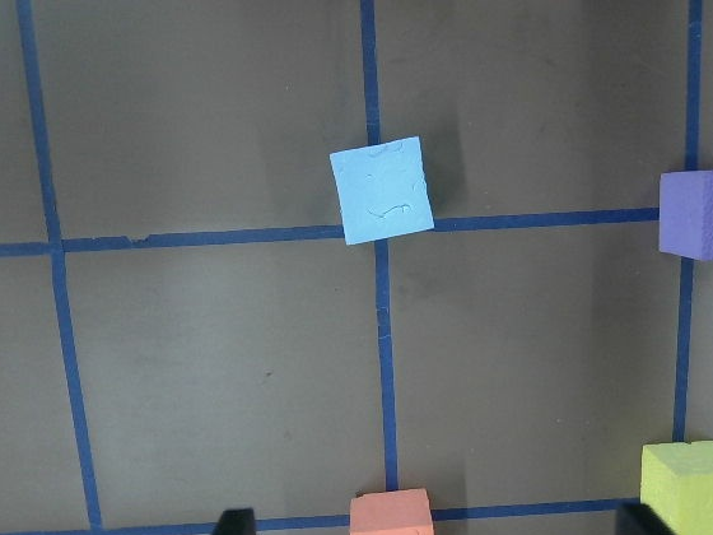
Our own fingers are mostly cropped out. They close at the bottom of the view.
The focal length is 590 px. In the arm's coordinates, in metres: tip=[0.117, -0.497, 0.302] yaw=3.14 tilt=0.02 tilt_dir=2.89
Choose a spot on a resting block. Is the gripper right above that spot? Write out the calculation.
Resting block: pixel (698, 484)
Spot straight below the gripper: (395, 334)
Offset right in the picture ≈ 0.216 m
Offset up in the picture ≈ -0.109 m
Picture right, in the arm's axes = (cos(yaw), sin(yaw)) = (cos(3.14), sin(3.14)) = (-1.000, 0.002)
Picture up, in the arm's axes = (-sin(yaw), cos(yaw)) = (-0.002, -1.000)
Move = offset right × picture right + offset up × picture up = 0.216 × (-1.000, 0.002) + (-0.109) × (-0.002, -1.000) = (-0.216, 0.109) m
Target = tip + move = (0.117, -0.497) + (-0.216, 0.109) = (-0.099, -0.388) m
Distance to move = √((-0.216)² + 0.109²) = 0.242 m
Lined up (within 0.02 m)? 0.242 ≥ 0.02, so no
